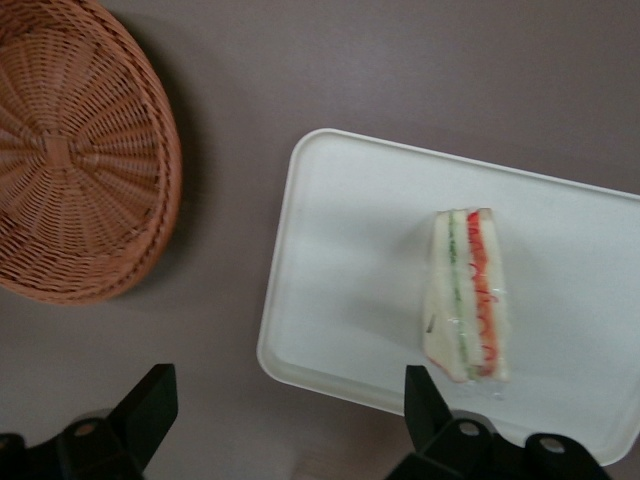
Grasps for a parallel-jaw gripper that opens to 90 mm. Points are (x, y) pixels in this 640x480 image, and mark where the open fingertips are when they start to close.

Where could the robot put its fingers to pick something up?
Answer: [[420, 320], [526, 309]]

